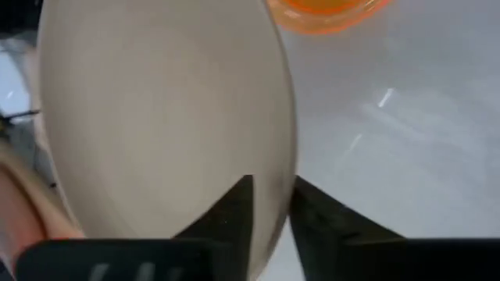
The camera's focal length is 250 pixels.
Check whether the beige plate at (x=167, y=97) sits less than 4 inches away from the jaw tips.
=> Yes.
